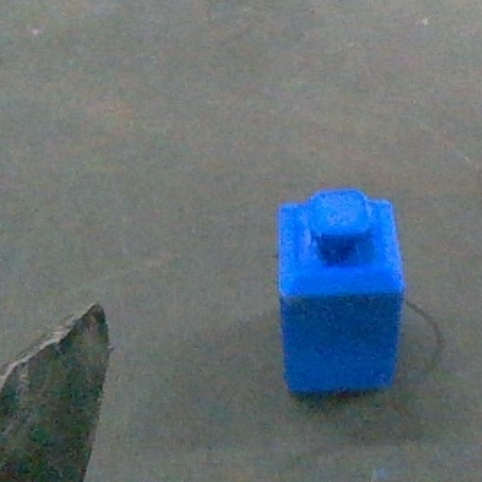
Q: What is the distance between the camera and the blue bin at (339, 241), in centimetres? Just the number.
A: 25.1
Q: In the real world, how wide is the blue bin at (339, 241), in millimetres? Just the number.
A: 44
